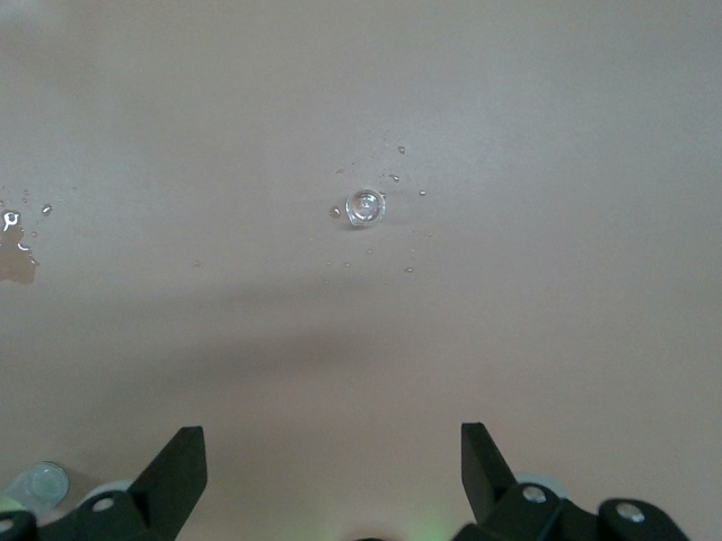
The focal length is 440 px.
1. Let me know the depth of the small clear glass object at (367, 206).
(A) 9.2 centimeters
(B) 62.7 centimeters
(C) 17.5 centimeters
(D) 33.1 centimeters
B
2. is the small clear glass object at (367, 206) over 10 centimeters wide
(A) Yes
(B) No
B
